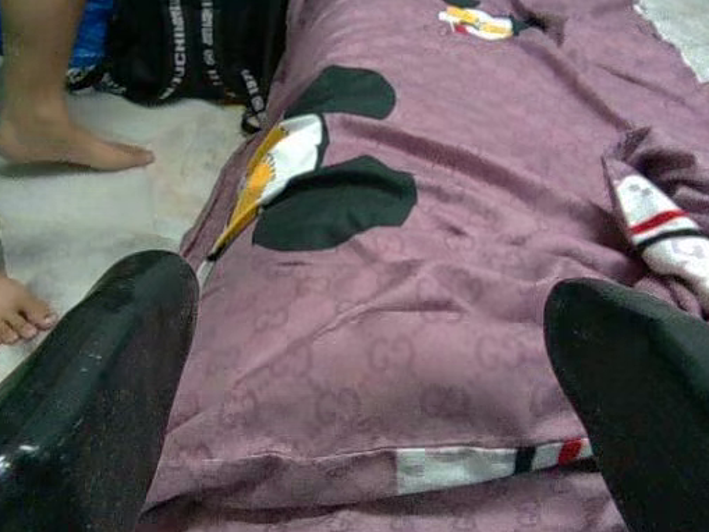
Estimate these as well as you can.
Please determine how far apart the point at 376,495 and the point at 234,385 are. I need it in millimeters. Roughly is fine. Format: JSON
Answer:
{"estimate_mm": 63}
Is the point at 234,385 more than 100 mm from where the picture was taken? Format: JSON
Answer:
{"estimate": true}
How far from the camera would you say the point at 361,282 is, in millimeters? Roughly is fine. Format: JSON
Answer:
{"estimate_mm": 237}
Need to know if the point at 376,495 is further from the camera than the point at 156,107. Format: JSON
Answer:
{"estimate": false}
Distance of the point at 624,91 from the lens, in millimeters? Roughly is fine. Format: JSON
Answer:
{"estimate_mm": 552}
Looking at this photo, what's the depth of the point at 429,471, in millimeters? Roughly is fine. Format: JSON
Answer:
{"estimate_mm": 192}
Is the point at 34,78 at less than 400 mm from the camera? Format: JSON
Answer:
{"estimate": false}
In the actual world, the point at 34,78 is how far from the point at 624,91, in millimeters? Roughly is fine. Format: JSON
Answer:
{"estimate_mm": 783}
